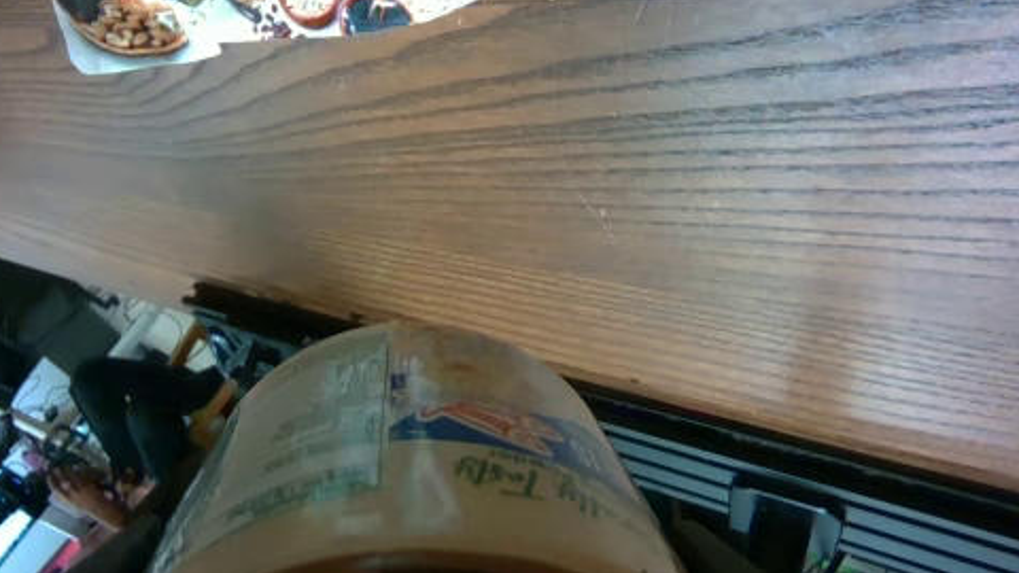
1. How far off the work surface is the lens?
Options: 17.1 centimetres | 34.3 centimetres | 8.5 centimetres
17.1 centimetres
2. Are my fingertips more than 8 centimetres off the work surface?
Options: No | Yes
Yes
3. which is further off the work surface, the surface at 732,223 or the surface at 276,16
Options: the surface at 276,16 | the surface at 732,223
the surface at 276,16
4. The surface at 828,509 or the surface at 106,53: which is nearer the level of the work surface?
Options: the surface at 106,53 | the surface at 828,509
the surface at 828,509
